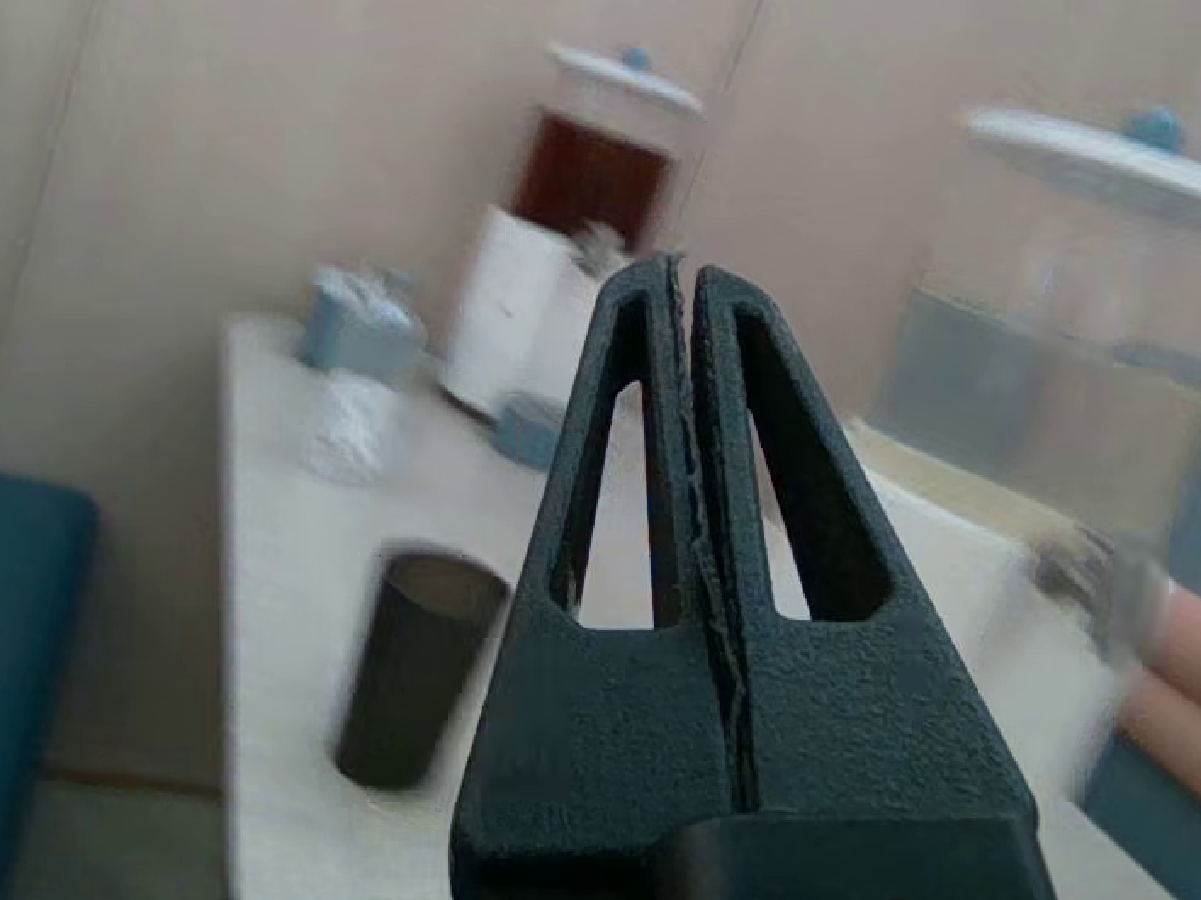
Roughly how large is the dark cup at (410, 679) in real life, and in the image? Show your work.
True size ≈ 13.3 cm
Endpoints: (375, 786), (452, 554)
Apparent size = √((452 − 375)² + (786 − 554)²) = 244 px
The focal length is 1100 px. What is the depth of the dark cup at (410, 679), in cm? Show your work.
Distance from the camera = focal length × true size ÷ apparent size = 1100 × 13.3 ÷ 244 = 60.0 cm
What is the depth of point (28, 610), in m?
1.189
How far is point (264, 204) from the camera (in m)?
1.618
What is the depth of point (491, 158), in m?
1.694
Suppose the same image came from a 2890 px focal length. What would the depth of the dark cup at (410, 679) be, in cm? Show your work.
Distance from the camera = focal length × true size ÷ apparent size = 2890 × 13.3 ÷ 244 = 157.5 cm
